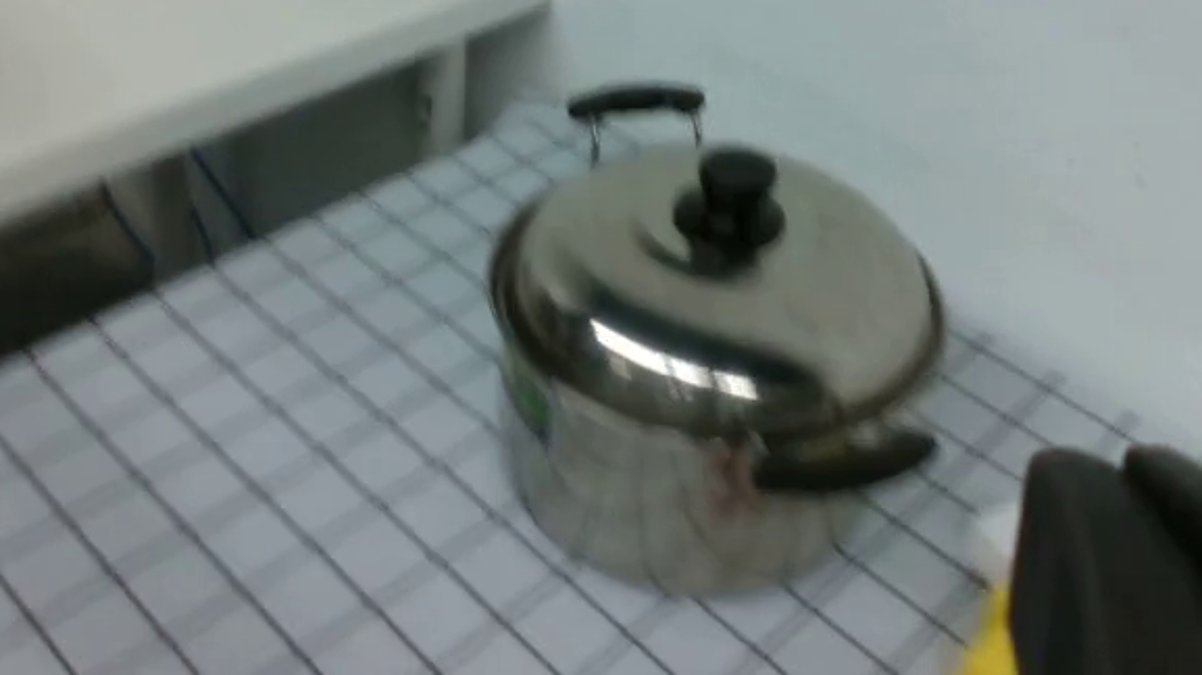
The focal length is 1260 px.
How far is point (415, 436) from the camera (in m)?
0.683
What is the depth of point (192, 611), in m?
0.587
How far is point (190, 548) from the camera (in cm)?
61.3
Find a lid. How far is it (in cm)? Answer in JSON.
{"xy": [709, 290], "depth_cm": 57.4}
